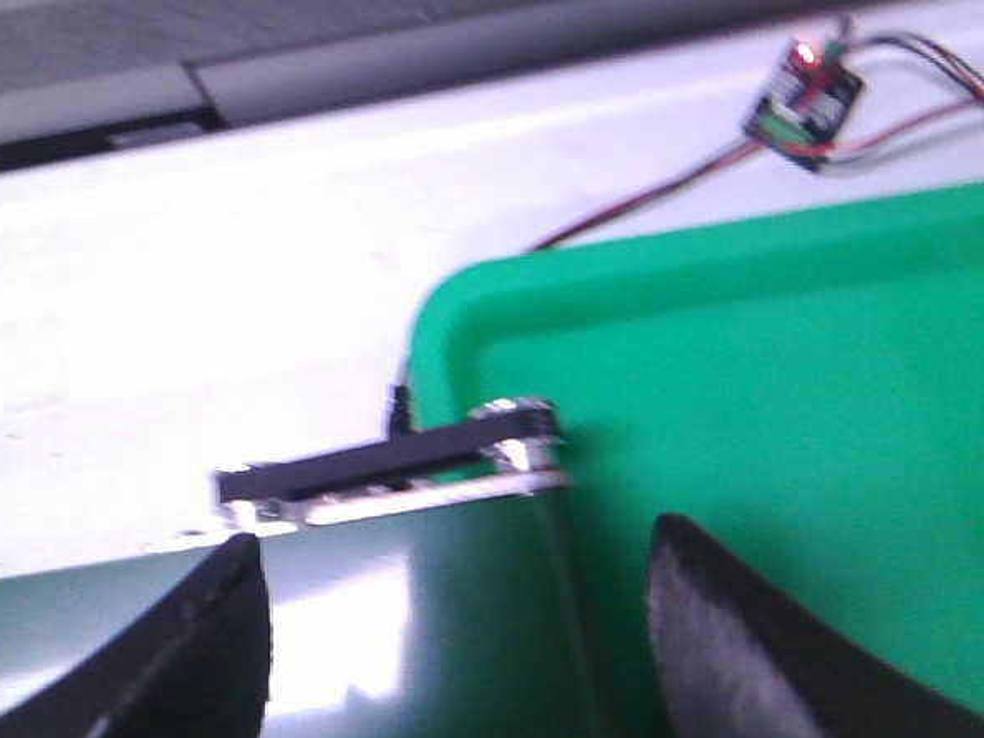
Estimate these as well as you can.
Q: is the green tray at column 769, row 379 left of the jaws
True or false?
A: False.
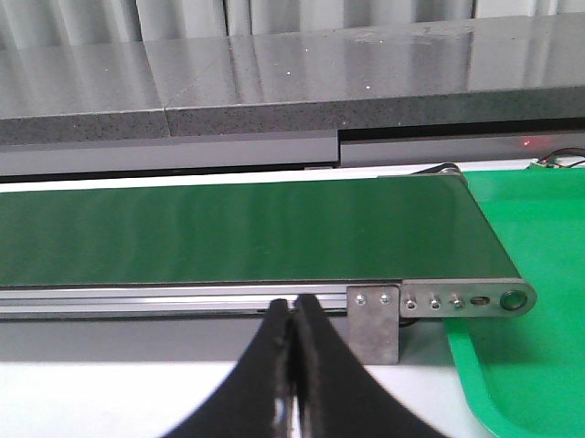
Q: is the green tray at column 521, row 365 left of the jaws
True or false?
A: False.
